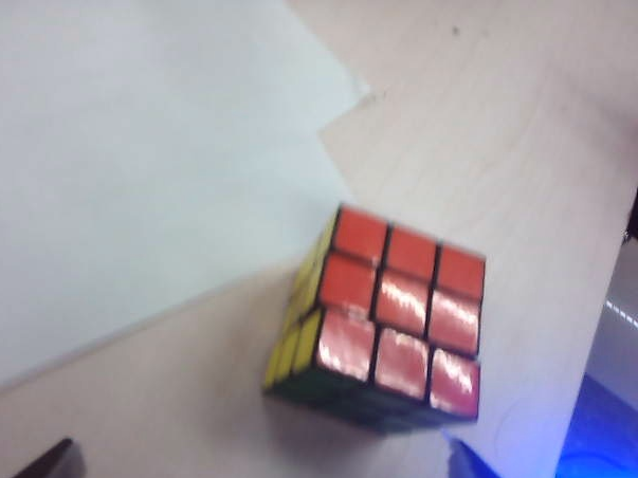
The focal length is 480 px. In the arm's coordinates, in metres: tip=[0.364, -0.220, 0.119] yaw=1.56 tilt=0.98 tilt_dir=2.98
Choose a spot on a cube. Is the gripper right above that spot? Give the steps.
Cube: at (376, 349)
Going straight down, the gripper lands at: (223, 467)
Gap right in the picture ≈ 0.039 m
Gap up in the picture ≈ 0.031 m
Picture right, in the arm's axes = (cos(yaw), sin(yaw)) = (cos(1.56), sin(1.56)) = (0.011, 1.000)
Picture up, in the arm's axes = (-sin(yaw), cos(yaw)) = (-1.000, 0.011)
Move = gap right · picture right + gap up · picture up = 0.039 · (0.011, 1.000) + 0.031 · (-1.000, 0.011) = (-0.031, 0.039) m
New position = tip + move = (0.364, -0.220) + (-0.031, 0.039) = (0.333, -0.181) m
Length of the move = √((-0.031)² + 0.039²) = 0.050 m
Lined up (within 0.02 m)? 0.050 ≥ 0.02, so no
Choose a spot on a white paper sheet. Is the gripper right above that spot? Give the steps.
White paper sheet: at (147, 164)
Going straight down, the gripper lands at: (223, 467)
Gap right in the picture ≈ -0.045 m
Gap up in the picture ≈ 0.118 m
Picture right, in the arm's axes = (cos(yaw), sin(yaw)) = (cos(1.56), sin(1.56)) = (0.011, 1.000)
Picture up, in the arm's axes = (-sin(yaw), cos(yaw)) = (-1.000, 0.011)
Move = gap right · picture right + gap up · picture up = -0.045 · (0.011, 1.000) + 0.118 · (-1.000, 0.011) = (-0.118, -0.044) m
New position = tip + move = (0.364, -0.220) + (-0.118, -0.044) = (0.246, -0.264) m
Length of the move = √((-0.118)² + (-0.044)²) = 0.126 m
Lined up (within 0.02 m)? 0.126 ≥ 0.02, so no
